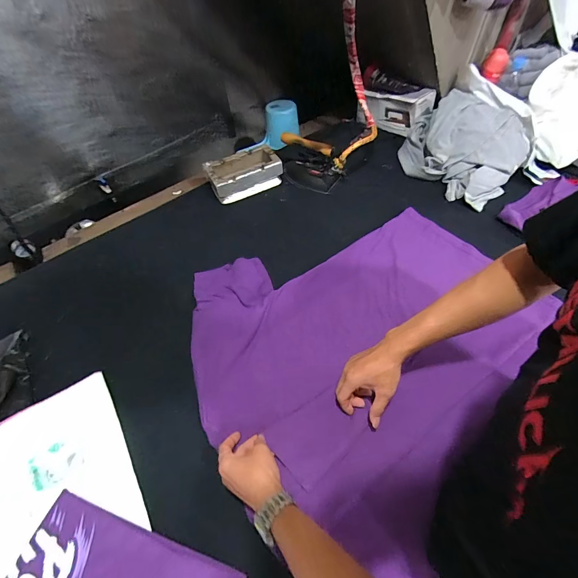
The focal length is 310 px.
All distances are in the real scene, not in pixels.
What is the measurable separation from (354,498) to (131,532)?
337 millimetres

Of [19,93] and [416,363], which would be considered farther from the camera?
[19,93]

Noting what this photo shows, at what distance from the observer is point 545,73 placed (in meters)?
0.880

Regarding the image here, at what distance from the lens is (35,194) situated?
1043 mm

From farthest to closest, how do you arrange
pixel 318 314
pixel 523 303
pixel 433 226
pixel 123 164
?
pixel 123 164 > pixel 433 226 > pixel 318 314 > pixel 523 303

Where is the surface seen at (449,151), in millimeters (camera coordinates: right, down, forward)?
(450, -387, 865)

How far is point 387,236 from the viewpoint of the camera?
774mm

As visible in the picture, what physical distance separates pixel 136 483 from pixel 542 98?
4.443 feet

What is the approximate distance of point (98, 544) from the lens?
1.442ft

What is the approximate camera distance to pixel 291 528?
1.270ft

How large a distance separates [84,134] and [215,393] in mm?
1016

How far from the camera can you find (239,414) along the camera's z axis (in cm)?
57.8

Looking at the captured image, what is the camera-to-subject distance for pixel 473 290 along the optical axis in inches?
18.60

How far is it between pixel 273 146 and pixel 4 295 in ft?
3.120

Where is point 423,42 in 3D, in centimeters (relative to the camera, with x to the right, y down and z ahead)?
(46.2, -84.6, 105.8)

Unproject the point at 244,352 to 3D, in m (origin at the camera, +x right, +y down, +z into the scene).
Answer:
(-0.093, 0.133, 0.648)

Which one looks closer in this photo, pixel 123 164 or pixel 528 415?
pixel 528 415

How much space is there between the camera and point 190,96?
48.80 inches

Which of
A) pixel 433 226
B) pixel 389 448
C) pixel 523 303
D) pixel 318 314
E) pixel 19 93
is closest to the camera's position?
pixel 523 303

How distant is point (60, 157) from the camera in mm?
1043

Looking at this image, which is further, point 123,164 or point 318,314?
point 123,164

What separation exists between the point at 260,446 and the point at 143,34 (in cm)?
126.3

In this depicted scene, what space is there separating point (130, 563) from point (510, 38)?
155.0 cm
